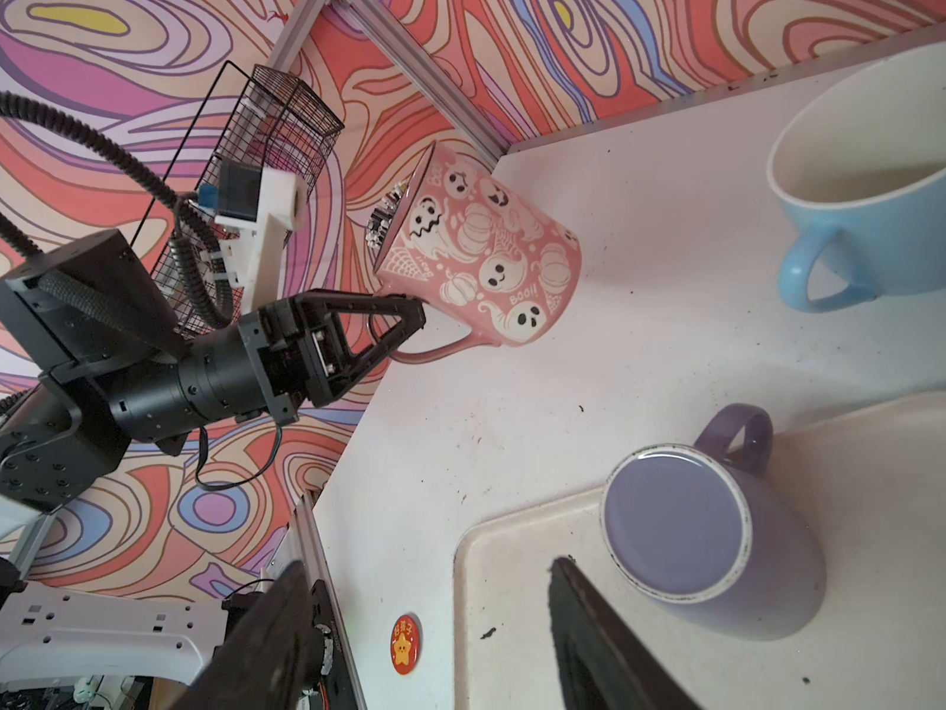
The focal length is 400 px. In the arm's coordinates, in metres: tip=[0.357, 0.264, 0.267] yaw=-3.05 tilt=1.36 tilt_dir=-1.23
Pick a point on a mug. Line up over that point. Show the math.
Mug: at (702, 536)
Where the gripper would land: (760, 682)
Offset right in the image ≈ 0.024 m (measured in the arm's xy plane; from this camera angle, the point appears left of the landing spot)
Offset up in the image ≈ 0.044 m
Image right, in the arm's axes = (cos(yaw), sin(yaw)) = (cos(-3.05), sin(-3.05)) = (-0.996, -0.091)
Image up, in the arm's axes = (-sin(yaw), cos(yaw)) = (0.091, -0.996)
Move = offset right × image right + offset up × image up = 0.024 × (-0.996, -0.091) + 0.044 × (0.091, -0.996) = (-0.020, -0.046) m
Target = tip + move = (0.357, 0.264) + (-0.020, -0.046) = (0.337, 0.218) m
Length of the move = √((-0.020)² + (-0.046)²) = 0.050 m
Lined up to begin with (within 0.02 m)? 0.050 ≥ 0.02, so no
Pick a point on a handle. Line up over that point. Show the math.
Handle: at (805, 252)
Where the gripper would land: (760, 682)
Offset right in the image ≈ 0.127 m
Offset up in the image ≈ 0.143 m
Image right, in the arm's axes = (cos(yaw), sin(yaw)) = (cos(-3.05), sin(-3.05)) = (-0.996, -0.091)
Image up, in the arm's axes = (-sin(yaw), cos(yaw)) = (0.091, -0.996)
Move = offset right × image right + offset up × image up = 0.127 × (-0.996, -0.091) + 0.143 × (0.091, -0.996) = (-0.113, -0.154) m
Target = tip + move = (0.357, 0.264) + (-0.113, -0.154) = (0.244, 0.110) m
Length of the move = √((-0.113)² + (-0.154)²) = 0.191 m
Lined up to begin with (within 0.02 m)? 0.191 ≥ 0.02, so no
